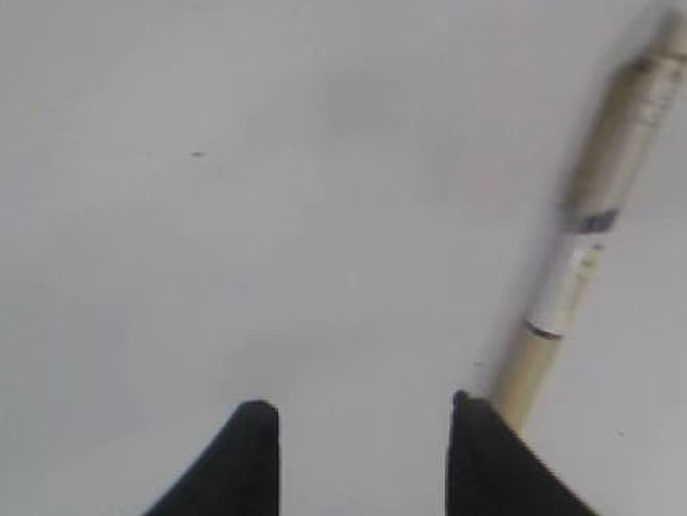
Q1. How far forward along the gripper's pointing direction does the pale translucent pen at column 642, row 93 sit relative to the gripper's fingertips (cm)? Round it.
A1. About 10 cm along the axis.

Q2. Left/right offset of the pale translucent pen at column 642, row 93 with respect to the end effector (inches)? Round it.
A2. 3 in to the right or so.

